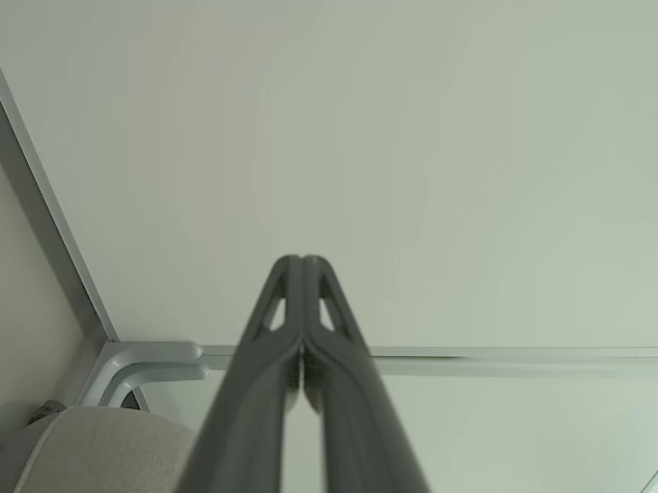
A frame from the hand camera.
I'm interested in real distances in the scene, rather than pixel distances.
Calculate the distance from point <215, 15> to point <135, 453>. A rough figure will do. I'd say 61cm.
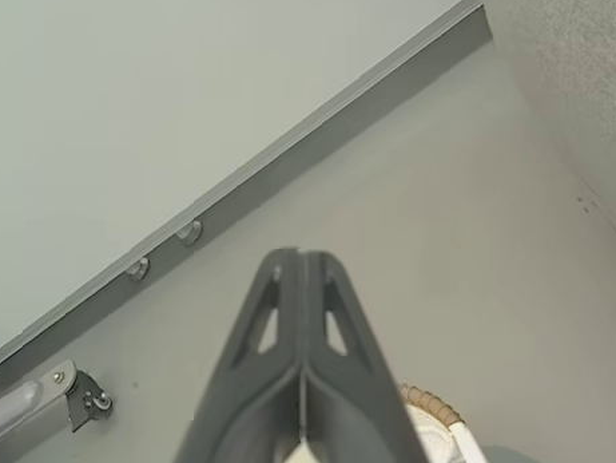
Calculate the distance from point <485, 359> to point <20, 261>. A rough figure will do. I'd say 62cm.
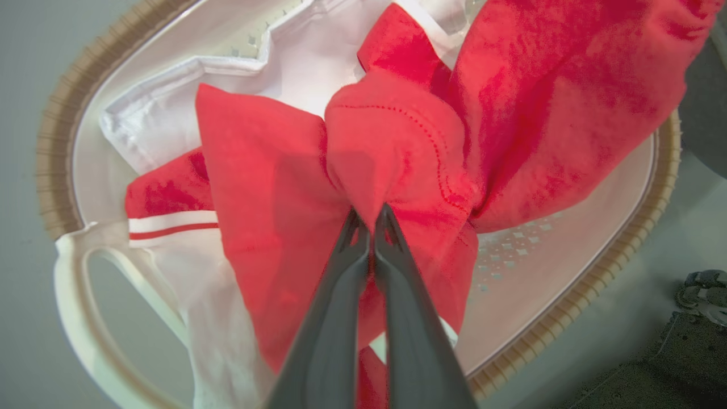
Calculate the distance from point <170, 54> to point <198, 72>. A rough figure will do. I'd say 2cm.
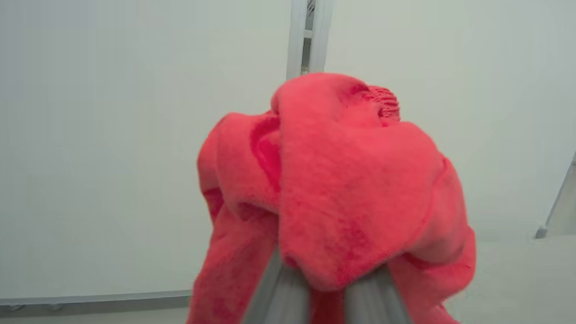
Calculate the distance from point <484, 158> to point <574, 125>. A rough figure will do. I'd say 33cm.
